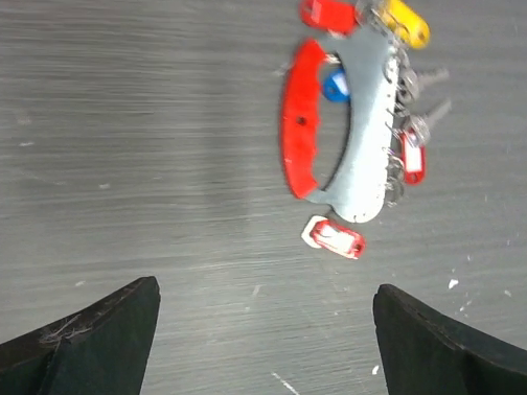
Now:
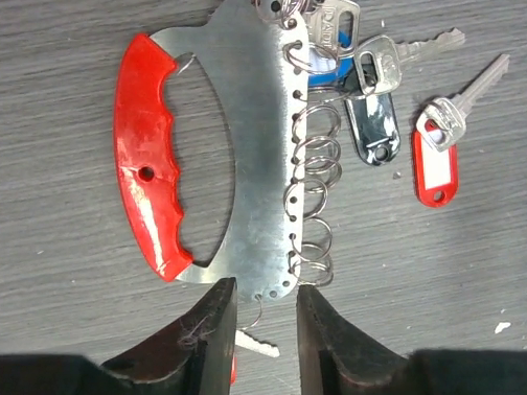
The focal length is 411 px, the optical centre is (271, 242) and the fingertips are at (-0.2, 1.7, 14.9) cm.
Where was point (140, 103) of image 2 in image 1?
[306, 76]
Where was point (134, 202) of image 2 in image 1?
[291, 137]
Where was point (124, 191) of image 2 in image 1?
[286, 129]
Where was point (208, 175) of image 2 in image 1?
[327, 131]
